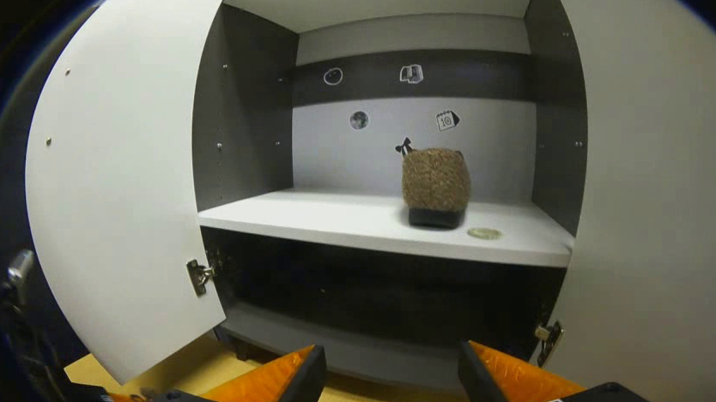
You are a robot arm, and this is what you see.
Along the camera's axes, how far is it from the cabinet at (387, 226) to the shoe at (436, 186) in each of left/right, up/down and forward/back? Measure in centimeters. 4.6 cm to the right / 4.2 cm up / 3.4 cm back.
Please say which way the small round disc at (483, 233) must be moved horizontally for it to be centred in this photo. Left.
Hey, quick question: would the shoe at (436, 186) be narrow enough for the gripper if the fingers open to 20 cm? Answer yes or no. Yes.
